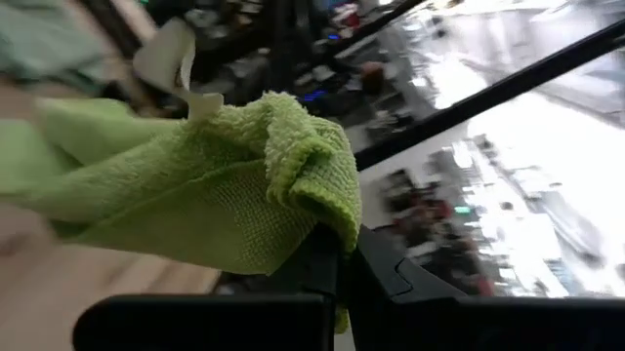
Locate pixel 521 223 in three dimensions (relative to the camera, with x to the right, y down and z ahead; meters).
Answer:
(2.530, 0.556, 3.828)

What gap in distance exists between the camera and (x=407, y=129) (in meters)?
0.644

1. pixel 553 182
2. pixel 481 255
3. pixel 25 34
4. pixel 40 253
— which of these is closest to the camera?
pixel 40 253

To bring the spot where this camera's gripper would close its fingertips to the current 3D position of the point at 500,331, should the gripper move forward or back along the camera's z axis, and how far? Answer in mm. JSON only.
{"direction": "back", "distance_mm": 74}

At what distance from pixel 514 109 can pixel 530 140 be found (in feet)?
1.407

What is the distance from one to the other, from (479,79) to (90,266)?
15.062 ft

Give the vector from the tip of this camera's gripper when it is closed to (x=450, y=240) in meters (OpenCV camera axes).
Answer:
(1.785, 0.802, 4.054)

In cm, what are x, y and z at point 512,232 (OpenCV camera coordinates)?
(244.8, 67.4, 389.1)

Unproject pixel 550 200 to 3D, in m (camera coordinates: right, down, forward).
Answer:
(2.641, 0.248, 3.511)

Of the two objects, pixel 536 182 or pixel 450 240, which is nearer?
pixel 536 182

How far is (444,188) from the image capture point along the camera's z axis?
4.662 metres

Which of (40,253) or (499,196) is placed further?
(499,196)

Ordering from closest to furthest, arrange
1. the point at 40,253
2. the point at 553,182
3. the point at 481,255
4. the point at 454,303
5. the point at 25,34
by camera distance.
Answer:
1. the point at 454,303
2. the point at 40,253
3. the point at 25,34
4. the point at 553,182
5. the point at 481,255

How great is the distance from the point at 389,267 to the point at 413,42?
4954mm

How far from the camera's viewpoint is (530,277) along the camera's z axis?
3.615m

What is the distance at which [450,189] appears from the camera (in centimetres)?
459.1

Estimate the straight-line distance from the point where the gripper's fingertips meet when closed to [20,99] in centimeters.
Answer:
53.0

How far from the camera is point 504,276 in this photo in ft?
11.802

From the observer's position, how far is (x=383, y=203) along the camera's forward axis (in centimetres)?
505.4

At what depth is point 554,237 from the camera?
3574 mm

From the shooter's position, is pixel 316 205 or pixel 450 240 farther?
pixel 450 240

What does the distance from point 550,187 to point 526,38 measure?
5.360ft

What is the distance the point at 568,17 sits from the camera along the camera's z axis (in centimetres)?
269.4

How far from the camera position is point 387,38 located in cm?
451.8

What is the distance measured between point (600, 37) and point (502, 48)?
3754mm

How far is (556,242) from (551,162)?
927 mm

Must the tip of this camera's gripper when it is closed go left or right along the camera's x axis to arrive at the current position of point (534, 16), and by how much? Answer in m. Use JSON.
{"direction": "right", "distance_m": 2.174}
